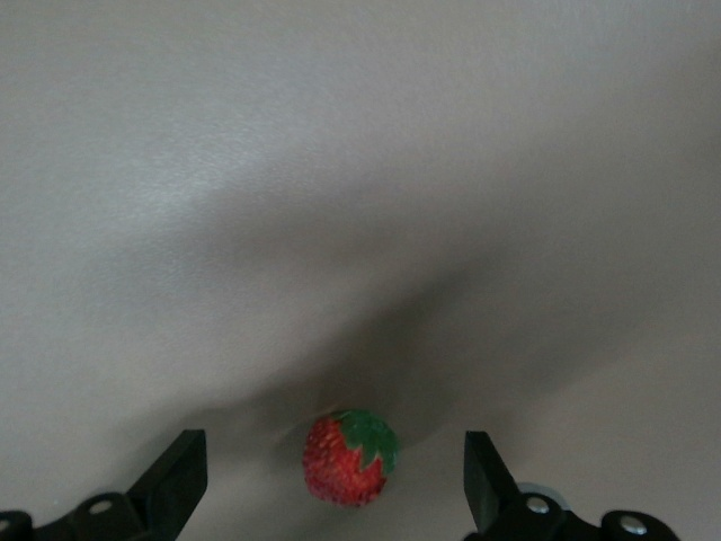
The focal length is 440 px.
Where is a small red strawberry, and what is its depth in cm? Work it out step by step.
Pixel: (352, 448)
Edges: (306, 448), (393, 466)
Span in the image = sqrt((393 - 306)^2 + (466 - 448)^2) = 89 px
True span ≈ 3.2 cm
Depth = focal length * true span / span in the image = 440 * 3.2 / 89 = 15.8 cm
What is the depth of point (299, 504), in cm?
17.1
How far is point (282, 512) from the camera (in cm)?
17.1
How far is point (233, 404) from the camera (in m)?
0.161
